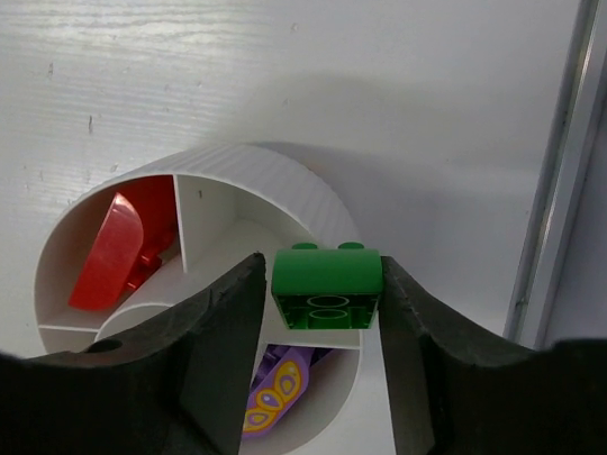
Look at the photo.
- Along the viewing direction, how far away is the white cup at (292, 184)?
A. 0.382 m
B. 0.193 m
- B
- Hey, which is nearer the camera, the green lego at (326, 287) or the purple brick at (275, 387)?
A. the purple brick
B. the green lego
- B
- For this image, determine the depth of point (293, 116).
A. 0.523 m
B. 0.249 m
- B
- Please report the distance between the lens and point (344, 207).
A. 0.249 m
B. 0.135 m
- A
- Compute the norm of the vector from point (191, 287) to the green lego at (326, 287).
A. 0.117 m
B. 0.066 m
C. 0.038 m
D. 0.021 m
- B
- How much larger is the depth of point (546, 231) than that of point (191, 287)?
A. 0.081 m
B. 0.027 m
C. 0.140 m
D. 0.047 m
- A
